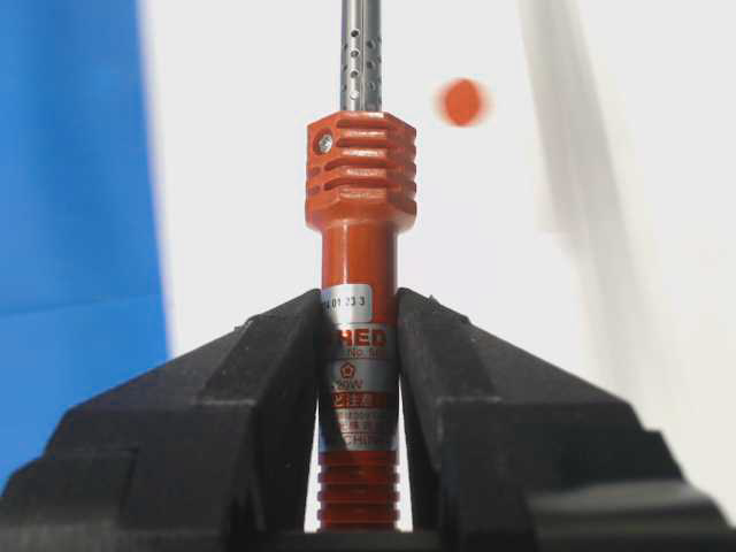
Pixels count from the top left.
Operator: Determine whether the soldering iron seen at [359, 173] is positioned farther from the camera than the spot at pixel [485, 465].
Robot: Yes.
